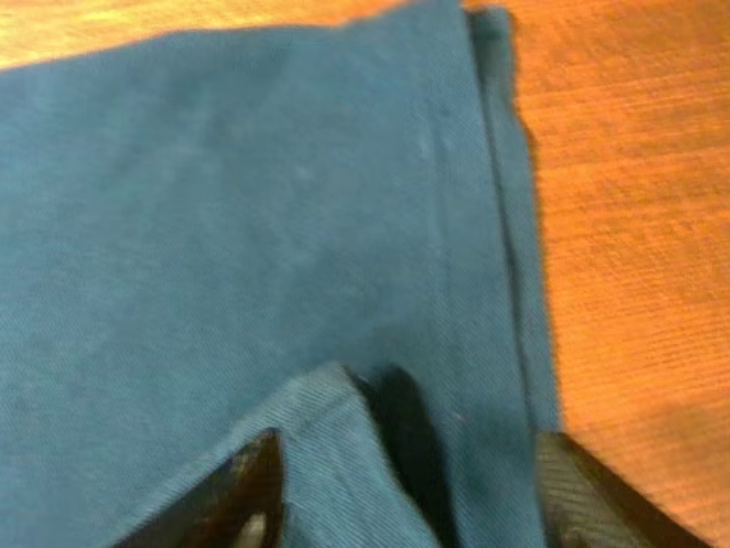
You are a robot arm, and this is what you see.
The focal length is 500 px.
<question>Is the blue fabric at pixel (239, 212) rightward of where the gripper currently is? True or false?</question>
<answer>false</answer>
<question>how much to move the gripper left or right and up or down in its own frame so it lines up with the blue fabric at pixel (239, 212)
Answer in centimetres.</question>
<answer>Shift 6.2 cm left and 2.0 cm up.</answer>
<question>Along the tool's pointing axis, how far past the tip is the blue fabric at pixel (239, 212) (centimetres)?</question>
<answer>It's 8.7 cm.</answer>
